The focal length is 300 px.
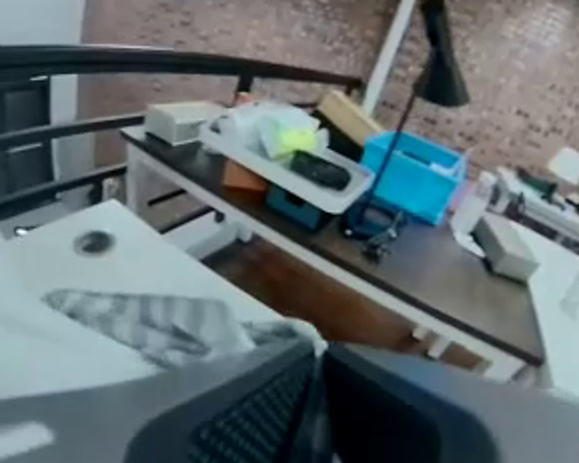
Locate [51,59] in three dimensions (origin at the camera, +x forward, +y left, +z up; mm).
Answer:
(587, 609, 410)

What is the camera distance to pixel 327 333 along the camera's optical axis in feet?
4.618

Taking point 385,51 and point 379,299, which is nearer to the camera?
point 379,299

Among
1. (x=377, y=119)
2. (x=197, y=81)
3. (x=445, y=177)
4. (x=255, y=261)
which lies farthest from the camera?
(x=197, y=81)

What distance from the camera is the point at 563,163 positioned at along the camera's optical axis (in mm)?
1336

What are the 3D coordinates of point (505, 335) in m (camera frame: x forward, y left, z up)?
(0.488, -0.408, -0.210)

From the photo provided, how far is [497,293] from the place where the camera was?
594 mm

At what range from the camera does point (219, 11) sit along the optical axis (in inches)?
117.39

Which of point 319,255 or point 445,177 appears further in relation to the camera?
point 445,177

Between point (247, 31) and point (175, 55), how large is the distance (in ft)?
8.396

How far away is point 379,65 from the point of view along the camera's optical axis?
2223 mm

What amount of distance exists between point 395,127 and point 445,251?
82.81 inches

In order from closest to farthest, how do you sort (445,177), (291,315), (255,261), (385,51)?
(445,177) < (291,315) < (255,261) < (385,51)

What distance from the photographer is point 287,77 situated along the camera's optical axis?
5.016 ft

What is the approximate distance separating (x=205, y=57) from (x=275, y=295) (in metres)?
1.130

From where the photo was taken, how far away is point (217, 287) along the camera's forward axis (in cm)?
43.7

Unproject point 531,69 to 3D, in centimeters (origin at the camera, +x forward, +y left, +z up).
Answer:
(172.0, -188.1, 124.0)

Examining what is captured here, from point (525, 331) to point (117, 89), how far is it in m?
5.853

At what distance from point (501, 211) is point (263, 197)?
1.680m

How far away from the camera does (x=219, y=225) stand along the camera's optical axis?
1.688 metres

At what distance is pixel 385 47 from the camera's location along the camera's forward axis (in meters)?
2.141

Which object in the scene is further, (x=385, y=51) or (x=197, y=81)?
(x=197, y=81)

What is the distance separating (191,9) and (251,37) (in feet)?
3.654
